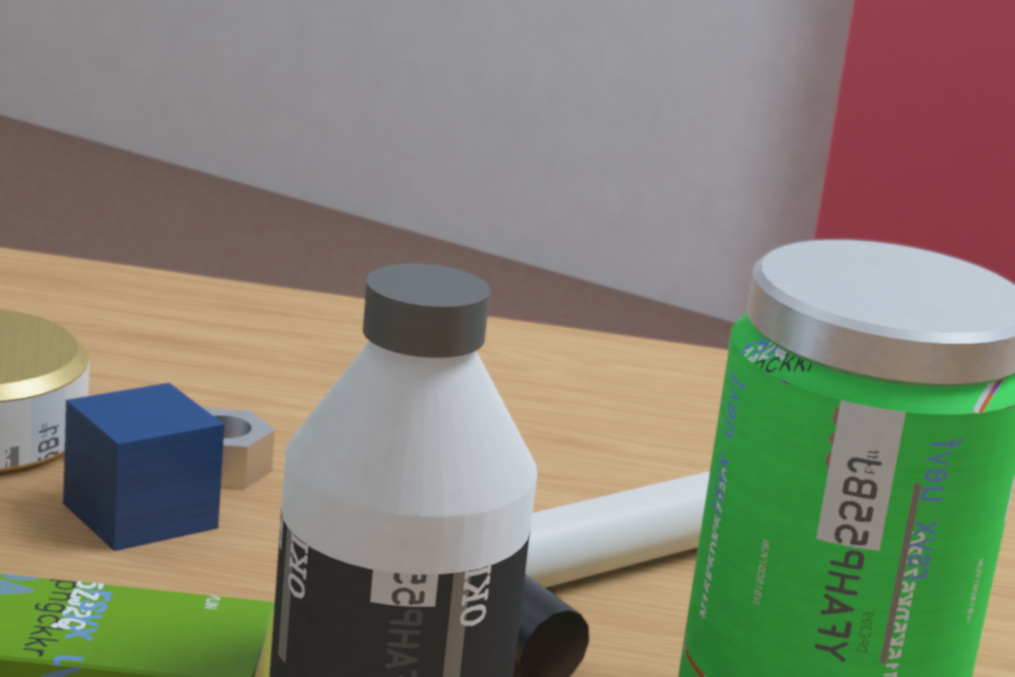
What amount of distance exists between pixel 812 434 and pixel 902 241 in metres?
2.178

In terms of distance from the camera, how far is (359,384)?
47.9 centimetres

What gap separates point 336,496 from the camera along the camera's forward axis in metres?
0.472

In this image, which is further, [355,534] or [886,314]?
[886,314]

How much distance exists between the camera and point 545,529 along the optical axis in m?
0.656

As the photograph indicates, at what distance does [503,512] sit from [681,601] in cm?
20.5

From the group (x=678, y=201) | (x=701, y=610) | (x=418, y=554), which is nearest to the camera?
(x=418, y=554)

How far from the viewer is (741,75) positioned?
287.2 cm

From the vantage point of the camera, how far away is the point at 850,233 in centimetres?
264.2

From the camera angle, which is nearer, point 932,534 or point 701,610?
point 932,534

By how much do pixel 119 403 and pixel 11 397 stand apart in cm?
4.3

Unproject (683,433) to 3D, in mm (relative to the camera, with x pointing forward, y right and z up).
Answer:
(804, 71, -38)

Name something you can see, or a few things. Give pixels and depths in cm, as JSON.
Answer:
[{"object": "bottle", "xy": [406, 499], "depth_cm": 46.9}]

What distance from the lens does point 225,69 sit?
333.1cm

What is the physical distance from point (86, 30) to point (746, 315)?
3063 mm

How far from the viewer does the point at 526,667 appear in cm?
59.9

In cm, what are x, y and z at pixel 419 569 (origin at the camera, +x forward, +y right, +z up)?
(47.4, -2.1, -5.5)

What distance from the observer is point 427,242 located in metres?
3.186
